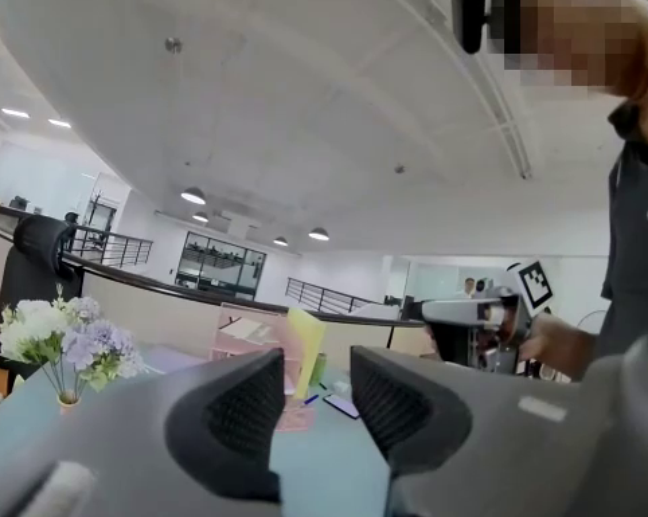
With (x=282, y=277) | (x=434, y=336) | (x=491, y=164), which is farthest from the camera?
(x=282, y=277)

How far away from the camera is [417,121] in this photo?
2.430m

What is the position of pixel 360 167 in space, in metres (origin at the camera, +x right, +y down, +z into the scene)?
(0.740, -1.789, 3.719)

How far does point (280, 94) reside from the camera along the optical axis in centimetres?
230.2

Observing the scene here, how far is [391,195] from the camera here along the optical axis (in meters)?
4.493

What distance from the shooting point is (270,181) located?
4.541 meters

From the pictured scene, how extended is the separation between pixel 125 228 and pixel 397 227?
688.2 centimetres

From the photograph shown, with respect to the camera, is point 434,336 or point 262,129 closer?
point 434,336

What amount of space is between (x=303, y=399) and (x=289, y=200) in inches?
206.96

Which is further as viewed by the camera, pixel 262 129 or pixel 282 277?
pixel 282 277

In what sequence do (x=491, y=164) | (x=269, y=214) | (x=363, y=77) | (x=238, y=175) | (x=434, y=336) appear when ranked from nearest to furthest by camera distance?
(x=434, y=336) → (x=363, y=77) → (x=491, y=164) → (x=238, y=175) → (x=269, y=214)

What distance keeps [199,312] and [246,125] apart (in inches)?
133.24

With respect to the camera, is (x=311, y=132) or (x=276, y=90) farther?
(x=311, y=132)

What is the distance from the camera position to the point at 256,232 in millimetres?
7099

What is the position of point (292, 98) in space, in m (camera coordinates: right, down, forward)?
(-0.422, -2.270, 2.364)

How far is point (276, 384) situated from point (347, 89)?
3.069 m

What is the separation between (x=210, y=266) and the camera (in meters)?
6.455

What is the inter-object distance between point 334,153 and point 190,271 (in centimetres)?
606.2

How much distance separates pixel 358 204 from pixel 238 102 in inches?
141.07

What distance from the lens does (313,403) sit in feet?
2.197

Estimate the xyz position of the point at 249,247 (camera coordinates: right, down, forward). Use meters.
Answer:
(-2.725, -0.386, 7.066)

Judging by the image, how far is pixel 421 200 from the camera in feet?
13.776

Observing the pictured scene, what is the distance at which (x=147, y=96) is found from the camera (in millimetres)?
1893
